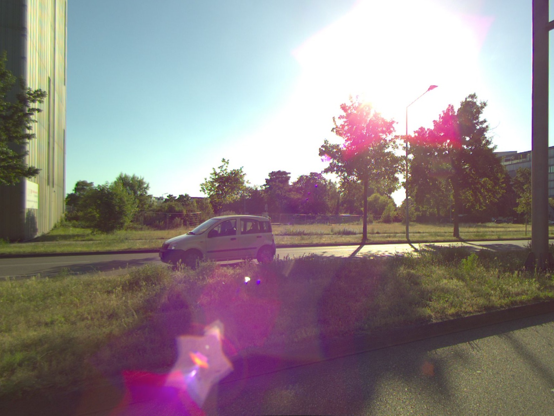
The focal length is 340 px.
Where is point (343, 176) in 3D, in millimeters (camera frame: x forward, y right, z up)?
(23628, 4732, 2078)

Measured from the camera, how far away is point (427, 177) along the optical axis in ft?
85.4

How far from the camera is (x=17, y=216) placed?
2082 cm

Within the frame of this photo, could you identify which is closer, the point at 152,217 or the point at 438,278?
the point at 438,278

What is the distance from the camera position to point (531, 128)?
7679 mm

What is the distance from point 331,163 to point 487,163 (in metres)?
12.6

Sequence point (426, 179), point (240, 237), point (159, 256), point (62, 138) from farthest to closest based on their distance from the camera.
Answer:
point (62, 138)
point (426, 179)
point (159, 256)
point (240, 237)

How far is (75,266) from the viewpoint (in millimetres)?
10438

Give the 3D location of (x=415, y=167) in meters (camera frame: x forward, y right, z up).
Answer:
(25.92, 10.77, 3.00)

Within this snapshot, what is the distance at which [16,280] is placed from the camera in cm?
807

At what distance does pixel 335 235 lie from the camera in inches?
975

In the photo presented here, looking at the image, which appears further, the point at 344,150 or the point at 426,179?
the point at 426,179

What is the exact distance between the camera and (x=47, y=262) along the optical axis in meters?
11.3

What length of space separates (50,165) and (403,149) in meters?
29.0

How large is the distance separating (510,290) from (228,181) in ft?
48.3

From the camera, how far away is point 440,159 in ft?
87.7

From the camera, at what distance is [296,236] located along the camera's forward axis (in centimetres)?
1133

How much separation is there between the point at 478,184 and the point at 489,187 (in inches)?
49.6

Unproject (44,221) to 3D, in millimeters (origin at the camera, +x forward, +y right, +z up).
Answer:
(27338, -17801, -989)

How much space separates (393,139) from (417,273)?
50.8ft

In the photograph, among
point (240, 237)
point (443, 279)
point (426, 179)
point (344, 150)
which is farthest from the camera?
point (426, 179)

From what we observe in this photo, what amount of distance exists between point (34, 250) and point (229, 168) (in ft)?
29.7

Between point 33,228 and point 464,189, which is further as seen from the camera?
point 464,189
